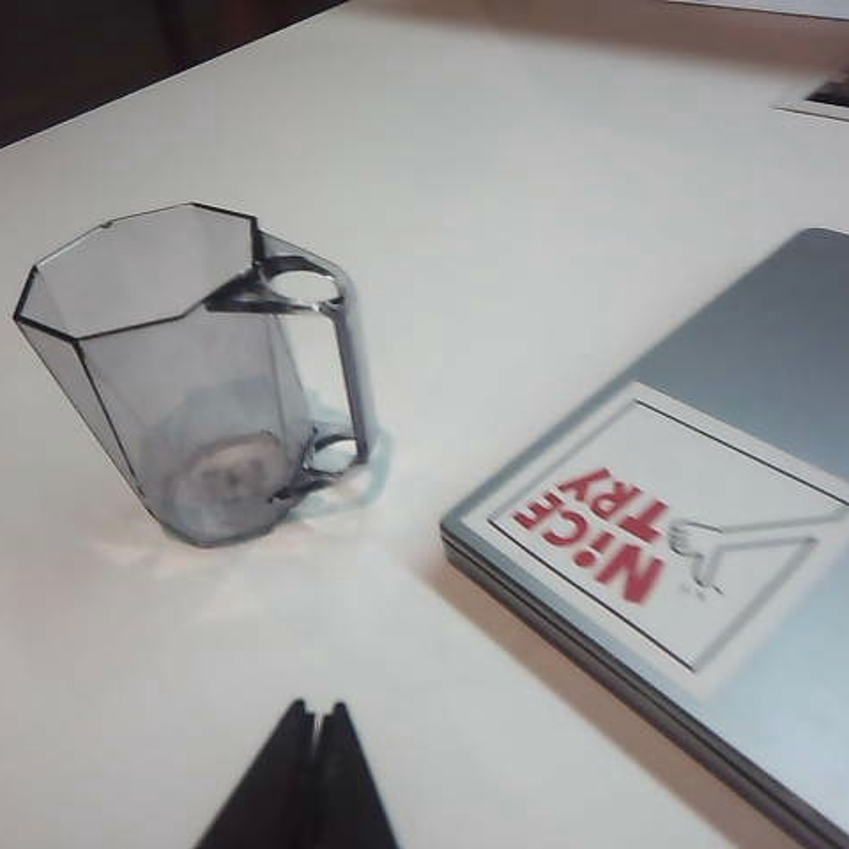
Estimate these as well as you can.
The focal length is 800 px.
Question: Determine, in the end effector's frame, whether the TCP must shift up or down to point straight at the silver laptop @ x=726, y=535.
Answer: In the end effector's frame, the vertical direction toward the silver laptop @ x=726, y=535 is down.

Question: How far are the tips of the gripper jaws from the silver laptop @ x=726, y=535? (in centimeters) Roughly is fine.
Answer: The straight-line distance between the gripper tips and the silver laptop @ x=726, y=535 is 18 centimeters.

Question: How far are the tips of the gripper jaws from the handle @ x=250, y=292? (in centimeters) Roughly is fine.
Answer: The straight-line distance between the gripper tips and the handle @ x=250, y=292 is 16 centimeters.

